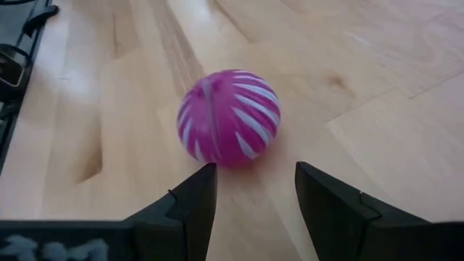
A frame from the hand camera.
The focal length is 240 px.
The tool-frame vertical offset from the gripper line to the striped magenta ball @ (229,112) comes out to 26 millimeters up.
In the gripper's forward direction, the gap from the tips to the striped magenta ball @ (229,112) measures 9 millimeters.
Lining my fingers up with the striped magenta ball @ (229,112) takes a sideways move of 12 millimeters to the left.
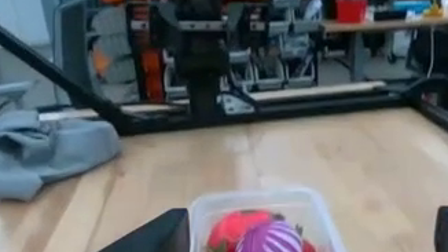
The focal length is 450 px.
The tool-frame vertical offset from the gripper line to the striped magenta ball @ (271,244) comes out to 133 millimeters down.
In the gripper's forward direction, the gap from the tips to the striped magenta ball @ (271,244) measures 201 millimeters.
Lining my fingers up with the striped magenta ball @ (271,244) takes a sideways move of 8 millimeters to the left.
